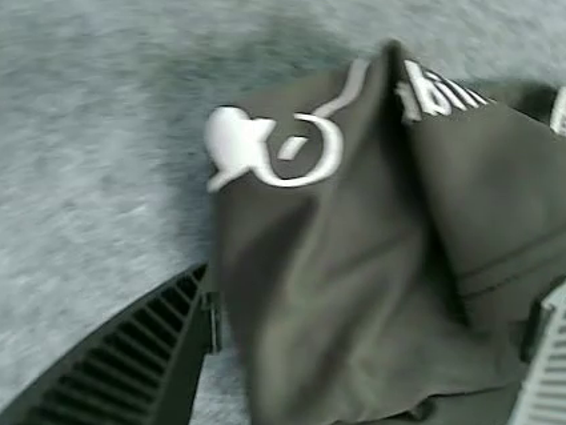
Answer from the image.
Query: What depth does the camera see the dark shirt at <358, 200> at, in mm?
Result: 214
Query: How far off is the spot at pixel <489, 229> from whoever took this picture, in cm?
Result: 18.6
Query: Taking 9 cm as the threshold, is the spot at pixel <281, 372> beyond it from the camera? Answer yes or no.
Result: yes
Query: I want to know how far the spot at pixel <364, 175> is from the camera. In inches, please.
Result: 8.4
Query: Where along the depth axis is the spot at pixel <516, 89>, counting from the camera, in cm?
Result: 23.0
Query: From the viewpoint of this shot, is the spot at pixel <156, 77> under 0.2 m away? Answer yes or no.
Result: no
